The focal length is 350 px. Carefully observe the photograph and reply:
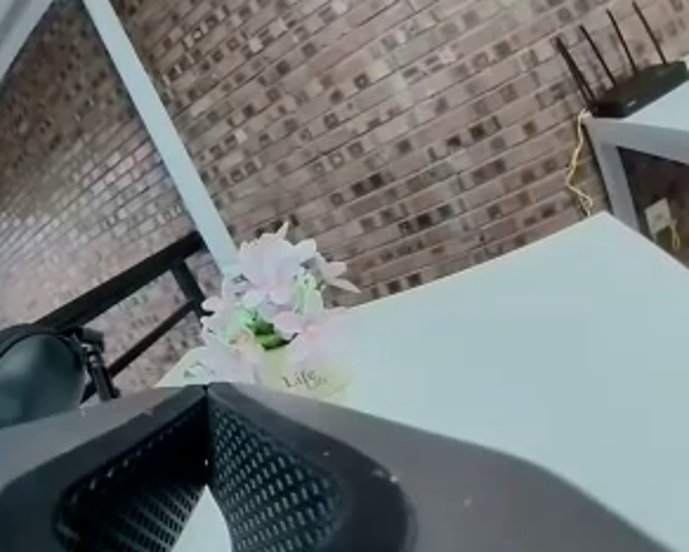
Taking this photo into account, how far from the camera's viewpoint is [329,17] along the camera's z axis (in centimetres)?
96.7

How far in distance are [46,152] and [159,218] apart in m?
0.849

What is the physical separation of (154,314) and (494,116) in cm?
163.8

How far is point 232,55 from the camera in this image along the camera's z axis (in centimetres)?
105.0

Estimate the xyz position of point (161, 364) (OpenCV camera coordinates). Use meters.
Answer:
(-0.930, 0.508, 1.726)

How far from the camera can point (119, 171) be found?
1315mm

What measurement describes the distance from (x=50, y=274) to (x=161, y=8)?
1.734 metres

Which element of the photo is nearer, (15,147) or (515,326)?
(515,326)

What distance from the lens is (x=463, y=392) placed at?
0.360 metres

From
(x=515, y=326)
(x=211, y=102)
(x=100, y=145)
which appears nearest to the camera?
(x=515, y=326)

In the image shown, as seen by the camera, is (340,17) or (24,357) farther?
(340,17)

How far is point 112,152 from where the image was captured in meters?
1.284

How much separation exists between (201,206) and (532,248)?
0.992 metres

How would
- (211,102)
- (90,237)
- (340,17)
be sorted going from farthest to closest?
(90,237) → (211,102) → (340,17)

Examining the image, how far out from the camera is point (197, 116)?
3.816 ft

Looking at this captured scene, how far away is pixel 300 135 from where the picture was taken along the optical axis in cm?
114.2

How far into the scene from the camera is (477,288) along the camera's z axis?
0.520m

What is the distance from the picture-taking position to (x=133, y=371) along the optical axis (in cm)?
181.0

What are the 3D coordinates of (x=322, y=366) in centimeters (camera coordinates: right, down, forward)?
(-2.3, 10.4, 41.9)

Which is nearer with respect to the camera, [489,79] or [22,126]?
[489,79]

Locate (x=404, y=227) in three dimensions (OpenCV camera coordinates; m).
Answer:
(0.200, -0.155, 1.221)

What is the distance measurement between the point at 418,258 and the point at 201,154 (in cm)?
87.4

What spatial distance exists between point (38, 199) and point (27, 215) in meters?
0.215
